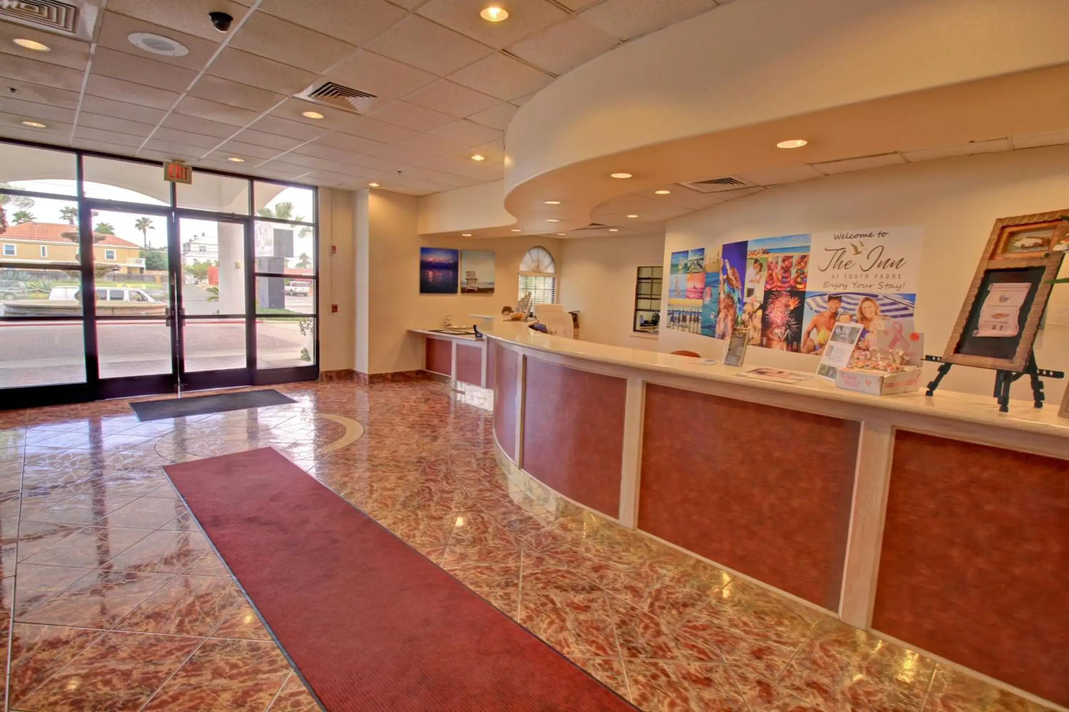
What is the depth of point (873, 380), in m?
2.410
